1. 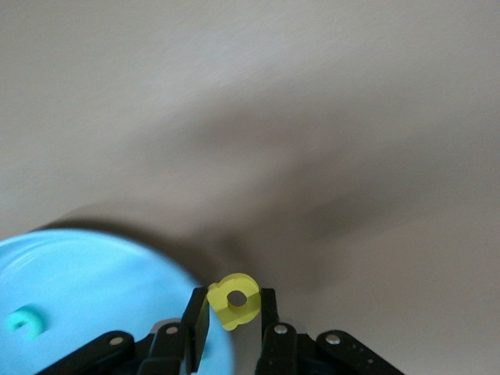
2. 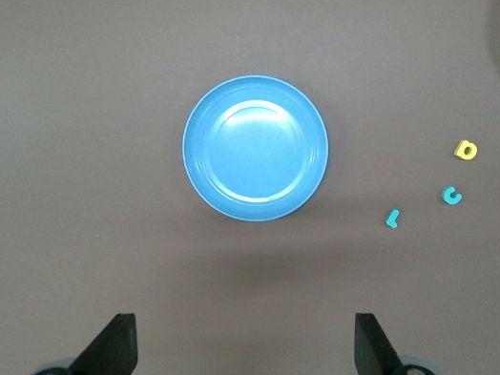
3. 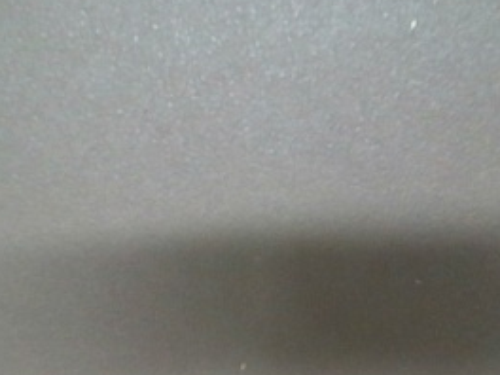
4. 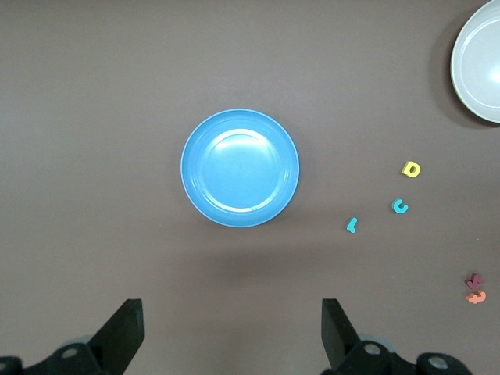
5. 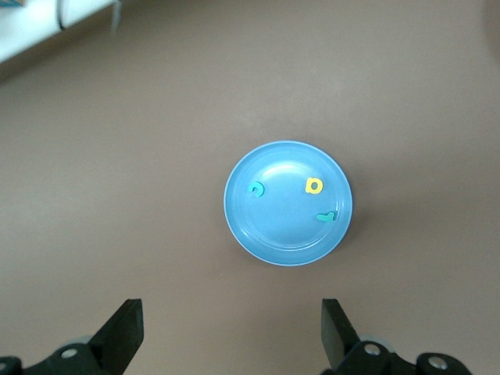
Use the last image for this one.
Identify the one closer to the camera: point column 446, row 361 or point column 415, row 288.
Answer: Point column 446, row 361.
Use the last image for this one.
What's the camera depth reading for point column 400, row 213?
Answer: 457 millimeters.
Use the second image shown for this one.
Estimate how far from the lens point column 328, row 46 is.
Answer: 496 millimeters.
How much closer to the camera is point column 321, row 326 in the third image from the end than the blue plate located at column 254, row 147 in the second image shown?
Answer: 375 millimeters.
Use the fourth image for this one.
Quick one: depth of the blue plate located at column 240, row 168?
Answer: 524 millimeters.
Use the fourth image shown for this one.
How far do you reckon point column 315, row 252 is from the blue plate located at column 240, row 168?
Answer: 201 millimeters.
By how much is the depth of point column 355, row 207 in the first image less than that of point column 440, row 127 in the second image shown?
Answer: 297 millimeters.
